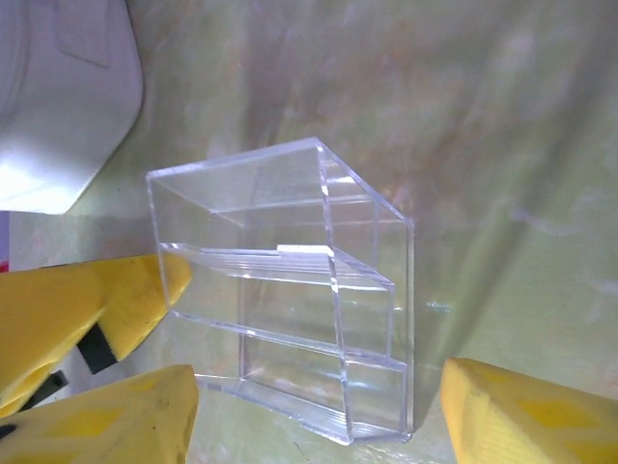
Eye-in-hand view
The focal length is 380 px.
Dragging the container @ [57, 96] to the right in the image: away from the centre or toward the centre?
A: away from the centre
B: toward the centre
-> B
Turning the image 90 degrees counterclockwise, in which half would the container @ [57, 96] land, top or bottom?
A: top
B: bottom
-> B
